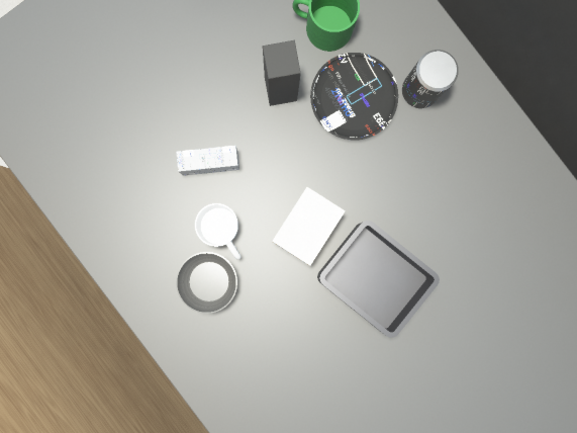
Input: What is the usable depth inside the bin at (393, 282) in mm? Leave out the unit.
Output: 57
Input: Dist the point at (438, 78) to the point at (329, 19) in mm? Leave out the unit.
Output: 239
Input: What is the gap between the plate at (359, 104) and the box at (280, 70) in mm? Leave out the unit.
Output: 23
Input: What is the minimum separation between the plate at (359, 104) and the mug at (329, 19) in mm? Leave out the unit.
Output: 13
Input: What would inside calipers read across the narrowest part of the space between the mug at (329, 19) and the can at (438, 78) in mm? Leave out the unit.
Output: 119
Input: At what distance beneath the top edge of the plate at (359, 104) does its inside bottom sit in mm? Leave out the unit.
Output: 11
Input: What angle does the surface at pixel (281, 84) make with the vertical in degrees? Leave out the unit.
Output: 0
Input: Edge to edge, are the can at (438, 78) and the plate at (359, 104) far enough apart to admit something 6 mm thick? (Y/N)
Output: Y
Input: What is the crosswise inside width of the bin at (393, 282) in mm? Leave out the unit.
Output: 115
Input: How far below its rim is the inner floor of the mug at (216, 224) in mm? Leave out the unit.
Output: 48
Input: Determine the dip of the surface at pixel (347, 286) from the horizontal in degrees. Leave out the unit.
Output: 0
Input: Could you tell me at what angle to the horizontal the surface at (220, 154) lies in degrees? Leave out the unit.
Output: 0
